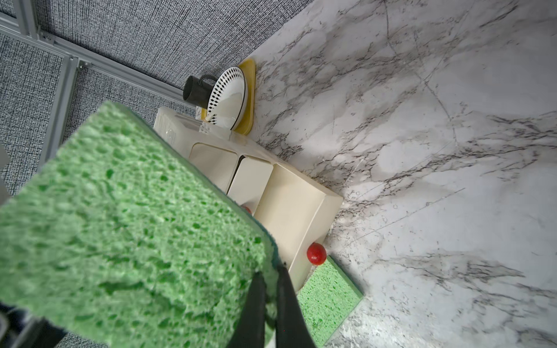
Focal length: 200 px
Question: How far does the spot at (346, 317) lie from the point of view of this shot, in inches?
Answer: 11.1 inches.

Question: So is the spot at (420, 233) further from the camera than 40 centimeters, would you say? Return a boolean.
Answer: False

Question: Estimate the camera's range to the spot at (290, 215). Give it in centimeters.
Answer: 40.0 centimeters.

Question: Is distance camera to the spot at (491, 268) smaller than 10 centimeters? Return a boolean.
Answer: False

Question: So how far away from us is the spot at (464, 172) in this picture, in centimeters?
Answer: 23.0 centimeters.

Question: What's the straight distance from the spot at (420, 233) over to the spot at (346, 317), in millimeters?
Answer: 153 millimeters.

